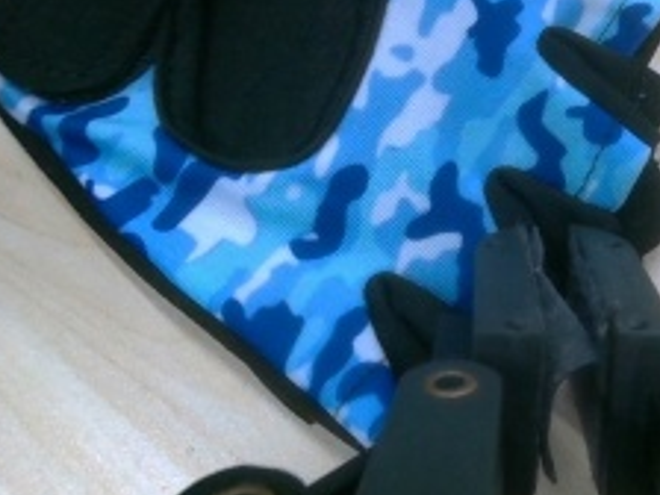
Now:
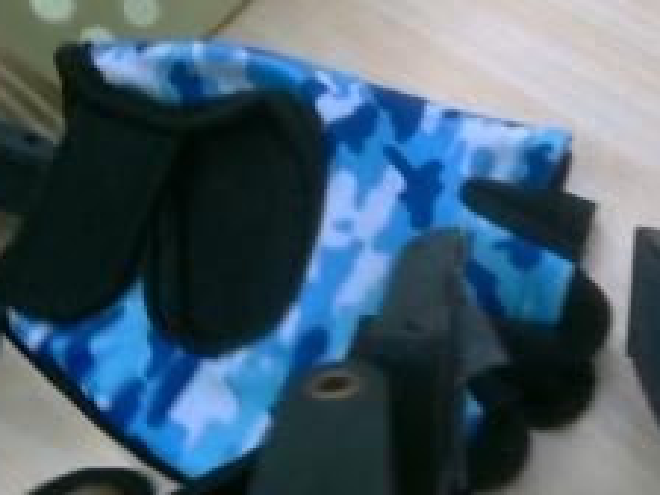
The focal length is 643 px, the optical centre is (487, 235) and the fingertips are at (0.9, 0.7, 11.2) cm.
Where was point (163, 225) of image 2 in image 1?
[183, 8]
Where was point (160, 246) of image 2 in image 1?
[177, 32]
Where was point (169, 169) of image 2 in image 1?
out of view
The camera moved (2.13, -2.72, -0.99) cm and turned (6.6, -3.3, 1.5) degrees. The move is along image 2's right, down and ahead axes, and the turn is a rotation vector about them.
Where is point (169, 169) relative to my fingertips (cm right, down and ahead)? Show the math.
In image 1: out of view, so can't triangulate
Depth ≈ 13.0 cm
Right of the camera = (x − centre x) × depth ÷ focal length = (169 − 487) × 13.0 ÷ 643 = -6.4 cm
Down from the camera = (y − centre y) × depth ÷ focal length = (169 − 235) × 13.0 ÷ 643 = -1.3 cm
Offset = (right, down, depth) − fingertips = (-6.4, -1.3, 13.0) − (0.9, 0.7, 11.2) = (-7.3, -2.0, 1.8) cm
Would closing now pinch that exact spot? no
